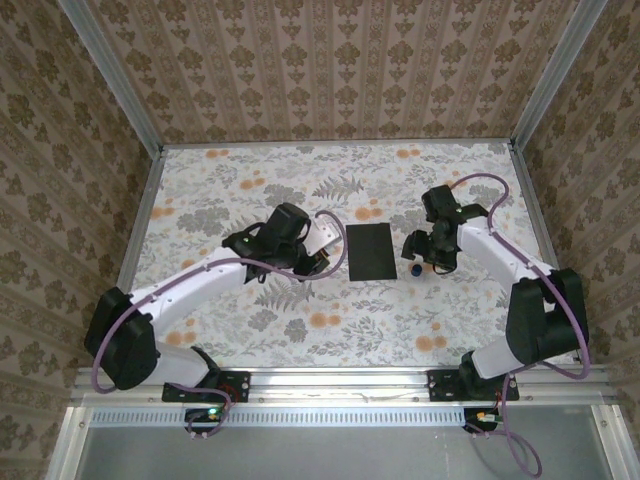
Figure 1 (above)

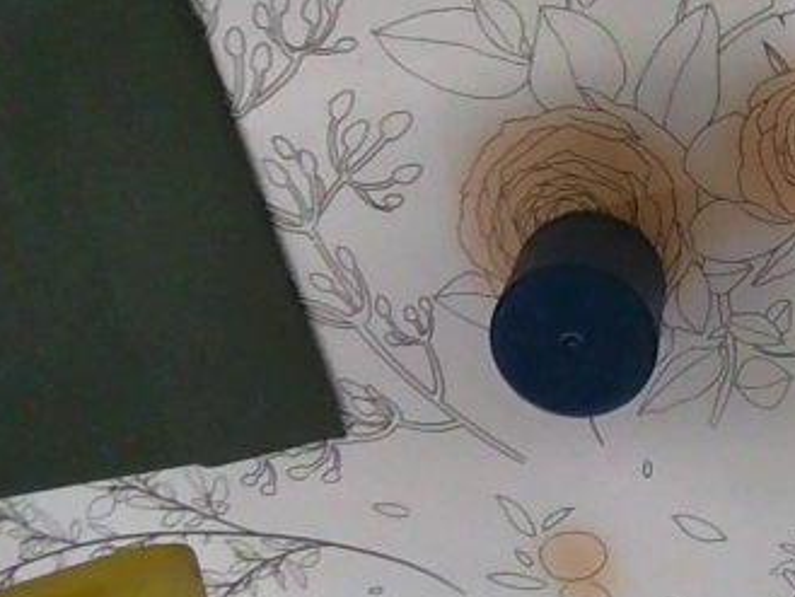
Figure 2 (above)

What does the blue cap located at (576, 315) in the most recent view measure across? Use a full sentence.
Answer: The real width of the blue cap located at (576, 315) in the most recent view is roughly 0.9 inches.
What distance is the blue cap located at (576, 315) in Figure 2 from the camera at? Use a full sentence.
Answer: The z-distance from the camera to the blue cap located at (576, 315) in Figure 2 is 5.3 inches.
